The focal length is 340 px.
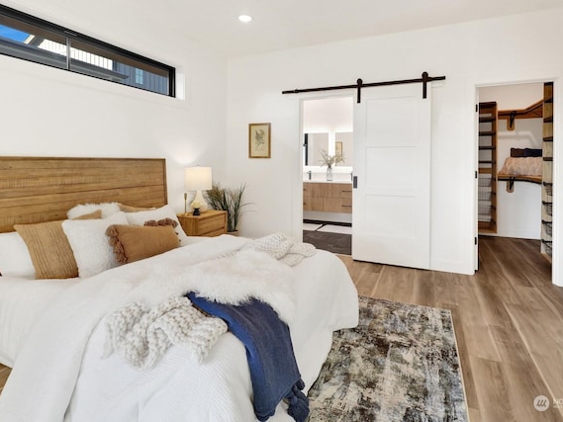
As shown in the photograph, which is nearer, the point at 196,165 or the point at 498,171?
the point at 196,165

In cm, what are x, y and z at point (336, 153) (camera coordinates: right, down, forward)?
(116, -119, 695)

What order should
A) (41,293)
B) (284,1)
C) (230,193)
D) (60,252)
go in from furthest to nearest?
(230,193), (284,1), (60,252), (41,293)

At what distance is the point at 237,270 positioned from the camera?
183cm

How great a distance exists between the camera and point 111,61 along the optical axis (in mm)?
3415

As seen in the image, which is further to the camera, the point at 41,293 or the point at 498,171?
the point at 498,171

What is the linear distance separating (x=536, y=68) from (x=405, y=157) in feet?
5.06

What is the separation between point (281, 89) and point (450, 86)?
2.15 metres

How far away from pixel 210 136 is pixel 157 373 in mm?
3857

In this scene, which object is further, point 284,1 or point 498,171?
point 498,171

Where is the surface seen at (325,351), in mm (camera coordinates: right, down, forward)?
(272, 871, 2081)

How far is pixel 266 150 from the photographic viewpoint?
15.9 feet

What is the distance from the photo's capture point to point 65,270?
90.9 inches

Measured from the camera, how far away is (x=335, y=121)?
6928mm

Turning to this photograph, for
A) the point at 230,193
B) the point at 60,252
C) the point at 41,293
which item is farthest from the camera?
the point at 230,193

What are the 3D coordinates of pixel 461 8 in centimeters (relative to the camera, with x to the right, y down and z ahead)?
(181, -203, 330)

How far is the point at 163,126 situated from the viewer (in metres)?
3.87

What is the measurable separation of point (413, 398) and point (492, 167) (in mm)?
5067

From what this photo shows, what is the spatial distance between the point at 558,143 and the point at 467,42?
1436mm

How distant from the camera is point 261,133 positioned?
15.9ft

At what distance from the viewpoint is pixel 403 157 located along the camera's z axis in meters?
4.00

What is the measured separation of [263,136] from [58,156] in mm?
2614

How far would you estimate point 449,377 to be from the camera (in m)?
1.90
